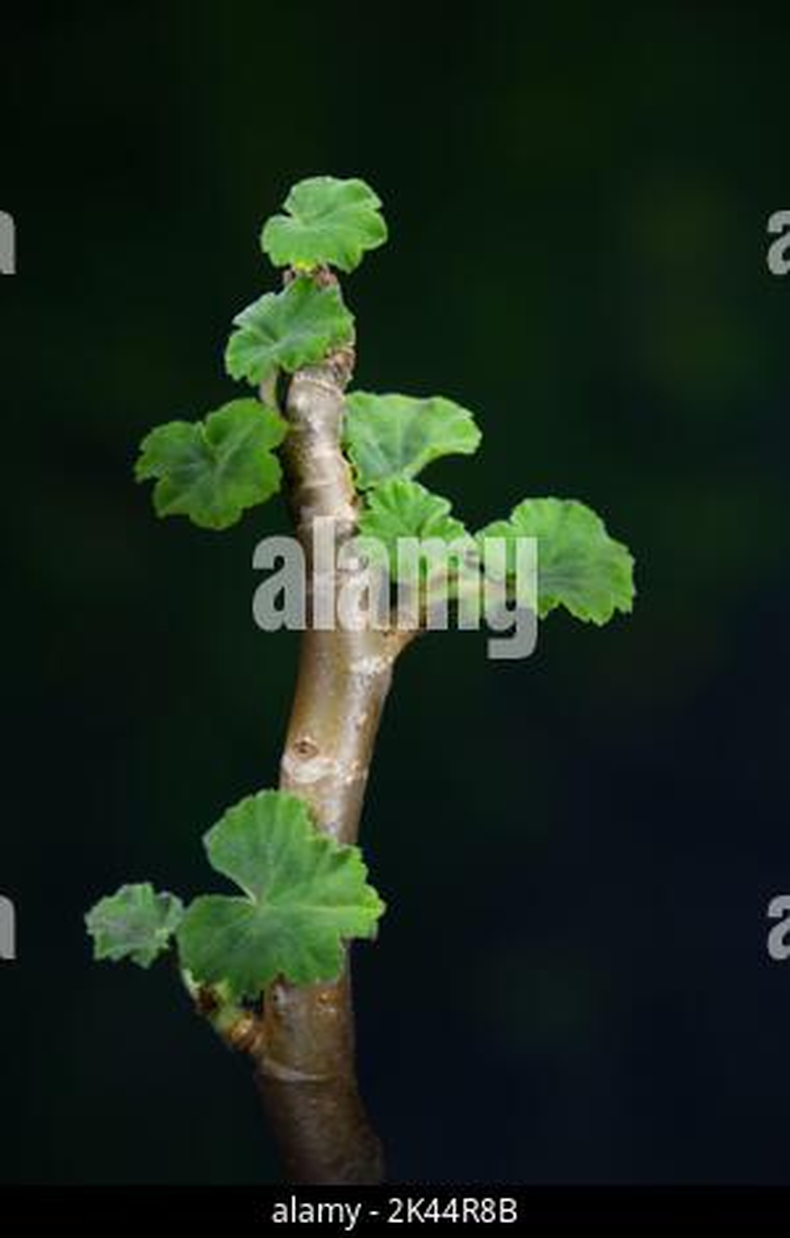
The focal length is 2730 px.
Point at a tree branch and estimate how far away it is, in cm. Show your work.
Pixel: (335, 802)
Opposite edges: (319, 1181), (343, 351)
Apparent span = sqrt((343 - 319)^2 + (1181 - 351)^2) = 830 px
Physical span: about 12.9 cm
Depth = focal length * physical span / apparent span = 2730 * 12.9 / 830 = 42.4 cm
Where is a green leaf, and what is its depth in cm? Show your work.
Pixel: (277, 899)
Opposite edges: (230, 989), (314, 828)
Apparent span = sqrt((314 - 230)^2 + (989 - 828)^2) = 182 px
Physical span: about 2.7 cm
Depth = focal length * physical span / apparent span = 2730 * 2.7 / 182 = 40.5 cm
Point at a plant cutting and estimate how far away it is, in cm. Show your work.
Pixel: (341, 667)
Opposite edges: (285, 1173), (372, 193)
Apparent span = sqrt((372 - 285)^2 + (1173 - 193)^2) = 984 px
Physical span: about 15.3 cm
Depth = focal length * physical span / apparent span = 2730 * 15.3 / 984 = 42.4 cm
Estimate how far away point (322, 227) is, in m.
0.423
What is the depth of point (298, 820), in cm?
41.3
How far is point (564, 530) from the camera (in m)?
0.424
